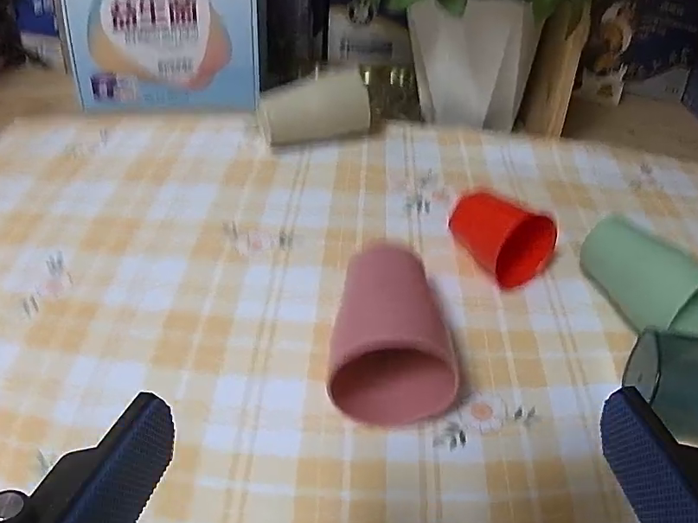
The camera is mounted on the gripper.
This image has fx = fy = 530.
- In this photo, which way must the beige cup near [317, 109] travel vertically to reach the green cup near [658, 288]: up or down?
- Down
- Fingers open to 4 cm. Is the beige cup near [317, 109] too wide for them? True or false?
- True
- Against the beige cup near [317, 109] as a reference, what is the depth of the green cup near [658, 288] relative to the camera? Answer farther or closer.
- Closer
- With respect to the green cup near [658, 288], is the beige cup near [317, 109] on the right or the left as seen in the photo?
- Left
